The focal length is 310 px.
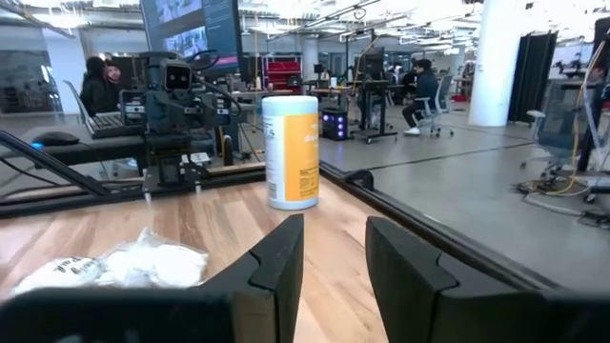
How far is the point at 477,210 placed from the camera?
2692 mm

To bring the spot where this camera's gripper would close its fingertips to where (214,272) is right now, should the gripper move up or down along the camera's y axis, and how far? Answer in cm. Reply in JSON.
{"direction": "down", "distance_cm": 11.8}

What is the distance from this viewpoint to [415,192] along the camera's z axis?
3076 millimetres

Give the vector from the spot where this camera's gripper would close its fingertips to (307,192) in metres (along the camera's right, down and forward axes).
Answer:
(-0.005, 0.021, 0.503)

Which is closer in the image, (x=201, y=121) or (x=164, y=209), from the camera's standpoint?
(x=201, y=121)

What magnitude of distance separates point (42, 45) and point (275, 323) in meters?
6.740

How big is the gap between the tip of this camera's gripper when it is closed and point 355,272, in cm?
33.4

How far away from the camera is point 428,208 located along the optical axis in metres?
2.757

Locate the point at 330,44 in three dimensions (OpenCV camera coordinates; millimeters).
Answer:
(475, -2393, 5758)

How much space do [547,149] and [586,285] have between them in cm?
225.5

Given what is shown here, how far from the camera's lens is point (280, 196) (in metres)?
0.607

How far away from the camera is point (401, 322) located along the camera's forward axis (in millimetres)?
76

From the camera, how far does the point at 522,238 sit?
221.6cm

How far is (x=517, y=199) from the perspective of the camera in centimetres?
287.7

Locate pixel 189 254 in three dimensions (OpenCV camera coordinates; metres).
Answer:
(-0.152, 0.108, 0.409)

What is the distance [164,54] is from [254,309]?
24.34 inches

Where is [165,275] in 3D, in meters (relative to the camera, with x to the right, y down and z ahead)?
(-0.165, 0.122, 0.365)

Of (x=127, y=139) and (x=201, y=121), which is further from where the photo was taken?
(x=127, y=139)

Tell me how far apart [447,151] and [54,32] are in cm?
644.3

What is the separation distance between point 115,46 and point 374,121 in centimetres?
469.2

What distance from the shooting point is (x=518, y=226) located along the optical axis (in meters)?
2.391

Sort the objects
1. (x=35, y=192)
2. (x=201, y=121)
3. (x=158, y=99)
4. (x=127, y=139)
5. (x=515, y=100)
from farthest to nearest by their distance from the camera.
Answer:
(x=515, y=100) → (x=127, y=139) → (x=35, y=192) → (x=201, y=121) → (x=158, y=99)

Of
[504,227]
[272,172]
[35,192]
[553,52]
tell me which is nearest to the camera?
[272,172]

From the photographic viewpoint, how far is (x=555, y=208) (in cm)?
263.1

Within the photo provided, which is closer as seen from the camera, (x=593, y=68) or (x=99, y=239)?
(x=99, y=239)

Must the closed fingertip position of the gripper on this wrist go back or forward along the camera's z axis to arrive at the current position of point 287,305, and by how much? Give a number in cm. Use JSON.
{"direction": "back", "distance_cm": 3.5}

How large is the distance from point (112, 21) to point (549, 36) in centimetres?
710.3
